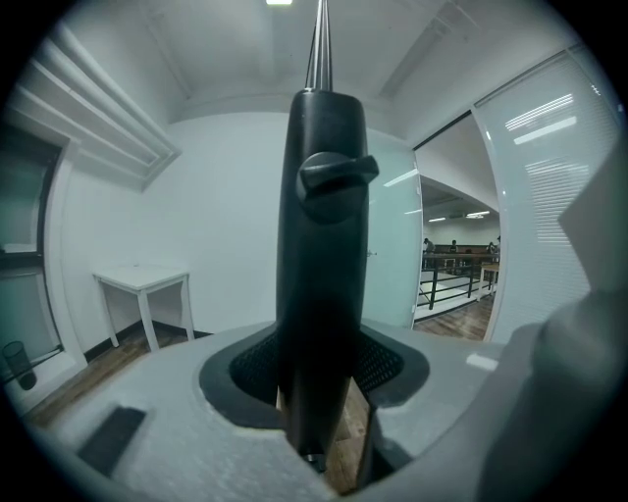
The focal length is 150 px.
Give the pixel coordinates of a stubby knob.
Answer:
[336, 176]

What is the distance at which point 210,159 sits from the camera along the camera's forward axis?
3.915 ft

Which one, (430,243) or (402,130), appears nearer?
(402,130)

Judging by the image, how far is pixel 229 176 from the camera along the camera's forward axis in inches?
48.45

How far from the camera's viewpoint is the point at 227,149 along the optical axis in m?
1.215

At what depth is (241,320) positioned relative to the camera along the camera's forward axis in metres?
1.279

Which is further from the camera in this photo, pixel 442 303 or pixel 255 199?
pixel 442 303

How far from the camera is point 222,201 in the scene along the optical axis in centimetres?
123.0

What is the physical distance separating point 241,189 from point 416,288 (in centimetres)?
215.2

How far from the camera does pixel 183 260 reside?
1182 mm

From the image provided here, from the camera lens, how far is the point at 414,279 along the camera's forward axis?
4.915ft

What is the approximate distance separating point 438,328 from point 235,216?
2760 mm

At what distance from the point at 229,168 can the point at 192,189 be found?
433mm

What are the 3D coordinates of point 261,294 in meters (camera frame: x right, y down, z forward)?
(-0.492, 0.430, 1.300)

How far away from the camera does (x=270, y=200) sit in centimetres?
129.0

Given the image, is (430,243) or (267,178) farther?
(430,243)

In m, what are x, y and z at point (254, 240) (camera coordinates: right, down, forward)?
(-0.540, -0.071, 1.281)

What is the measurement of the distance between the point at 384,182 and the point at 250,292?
1741 millimetres
